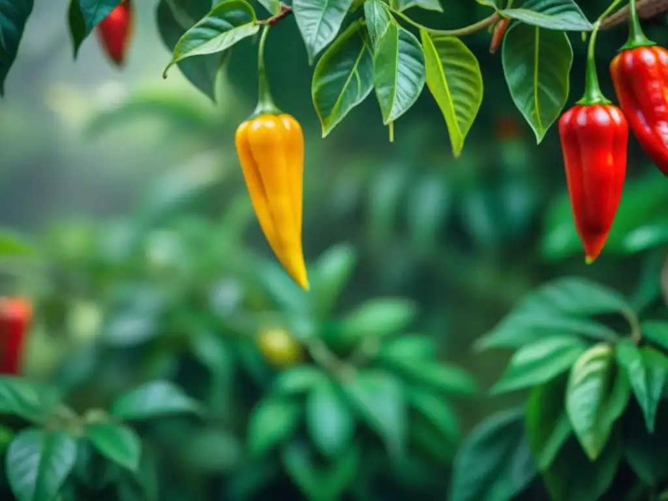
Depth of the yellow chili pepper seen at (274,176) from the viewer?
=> 49.8 cm.
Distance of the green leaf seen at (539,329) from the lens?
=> 65.3 cm.
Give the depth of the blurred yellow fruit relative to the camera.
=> 84.7 cm.
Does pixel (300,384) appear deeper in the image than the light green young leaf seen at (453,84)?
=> Yep.
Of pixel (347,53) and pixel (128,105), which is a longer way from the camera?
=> Pixel (128,105).
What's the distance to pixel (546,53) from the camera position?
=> 48.9 cm.
